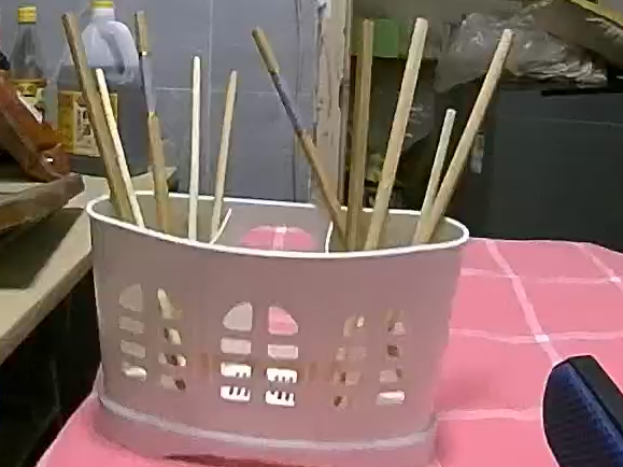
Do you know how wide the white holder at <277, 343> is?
roughly 175 millimeters
